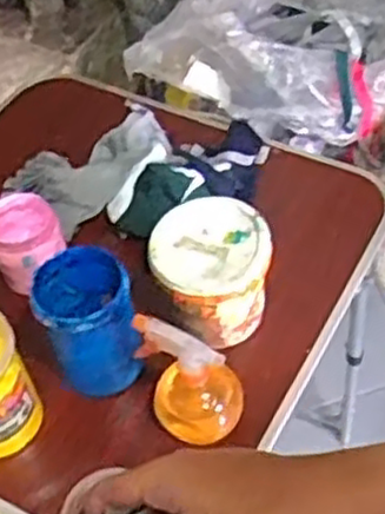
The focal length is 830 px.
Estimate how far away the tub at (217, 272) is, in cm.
92.9
